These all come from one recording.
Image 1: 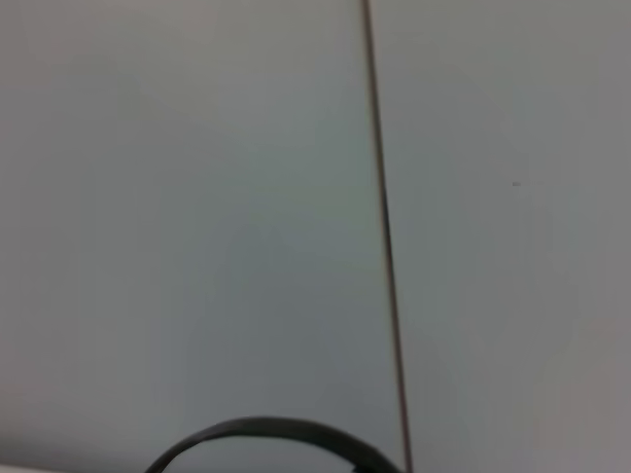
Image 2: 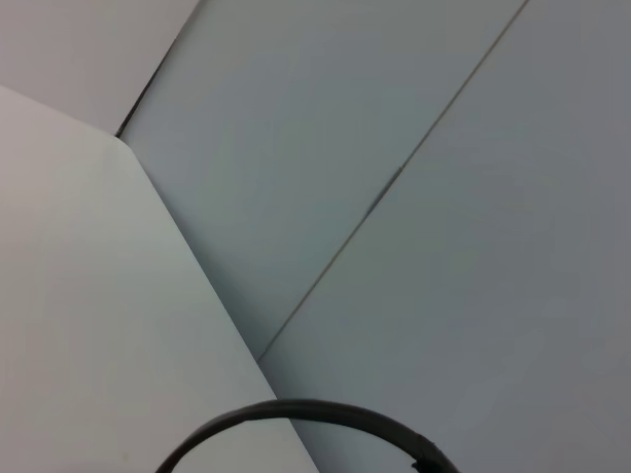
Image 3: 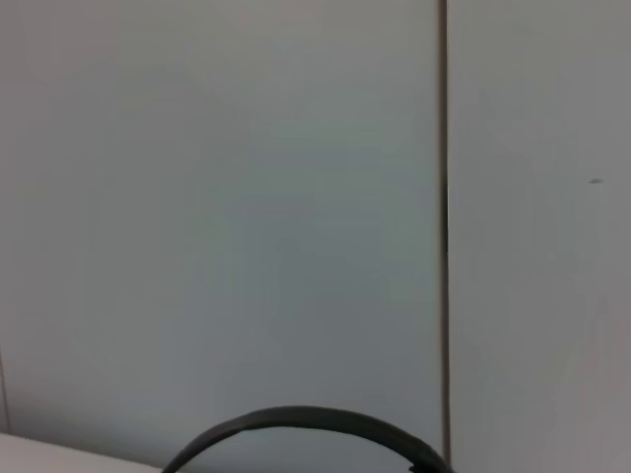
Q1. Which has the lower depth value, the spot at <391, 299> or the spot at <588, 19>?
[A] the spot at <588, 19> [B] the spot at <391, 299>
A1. A

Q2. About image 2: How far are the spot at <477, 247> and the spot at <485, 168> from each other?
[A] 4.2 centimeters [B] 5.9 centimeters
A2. B

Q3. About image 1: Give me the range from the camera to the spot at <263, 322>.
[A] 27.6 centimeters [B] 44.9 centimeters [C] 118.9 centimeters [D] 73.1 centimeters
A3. B

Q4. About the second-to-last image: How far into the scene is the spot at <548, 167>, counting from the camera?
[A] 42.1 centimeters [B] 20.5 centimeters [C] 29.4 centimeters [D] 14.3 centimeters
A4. A

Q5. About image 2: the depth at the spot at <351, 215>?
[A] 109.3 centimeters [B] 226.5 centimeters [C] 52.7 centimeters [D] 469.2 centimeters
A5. C

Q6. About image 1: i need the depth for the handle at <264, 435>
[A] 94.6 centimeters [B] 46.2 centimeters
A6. B

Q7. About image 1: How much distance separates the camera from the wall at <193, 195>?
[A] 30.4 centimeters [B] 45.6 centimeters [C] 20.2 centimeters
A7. B

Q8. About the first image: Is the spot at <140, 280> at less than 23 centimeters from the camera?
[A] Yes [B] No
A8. B

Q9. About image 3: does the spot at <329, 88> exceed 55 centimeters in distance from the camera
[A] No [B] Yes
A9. A

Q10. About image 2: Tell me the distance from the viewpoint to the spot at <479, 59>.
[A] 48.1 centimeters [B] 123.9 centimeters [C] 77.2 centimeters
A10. A

